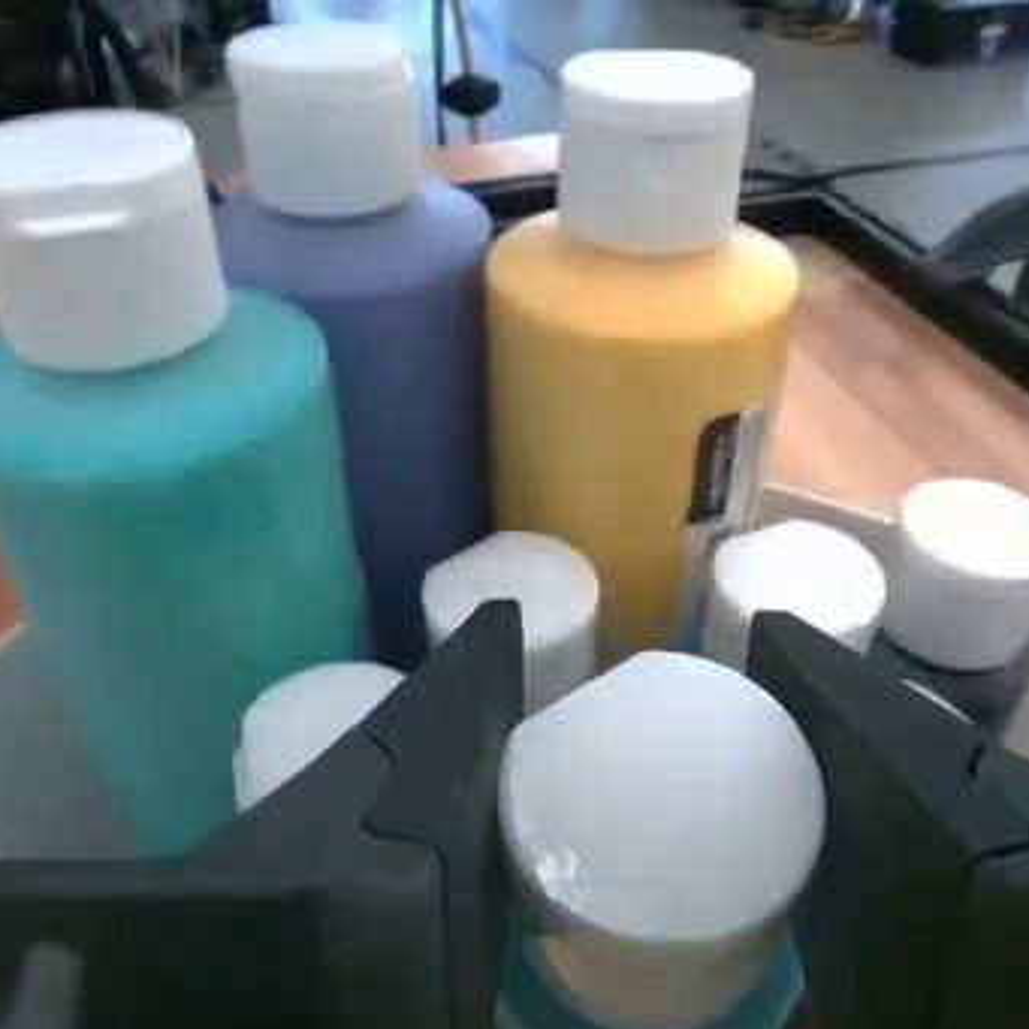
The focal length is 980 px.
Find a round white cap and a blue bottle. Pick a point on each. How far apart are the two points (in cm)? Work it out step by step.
Round white cap: at (653, 101), depth ~ 12.8 cm
Blue bottle: at (137, 408), depth ~ 11.6 cm
Difference across the image ~ 7.5 cm
Depth difference = 12.8 - 11.6 = 1.2 cm
Total distance = sqrt(difference across the image**2 + depth difference**2) = sqrt(7.5**2 + 1.2**2) = 7.6 cm
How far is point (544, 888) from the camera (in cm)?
7.2
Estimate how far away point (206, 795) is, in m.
0.151
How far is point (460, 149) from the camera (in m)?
0.587
